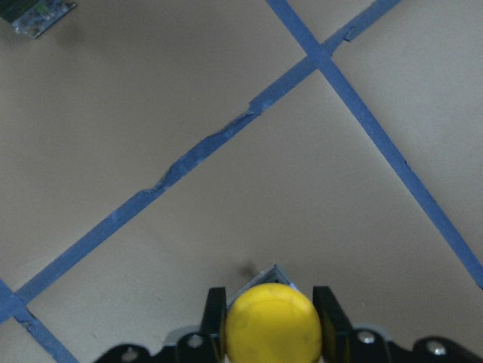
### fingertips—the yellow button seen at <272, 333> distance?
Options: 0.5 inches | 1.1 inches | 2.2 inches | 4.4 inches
1.1 inches

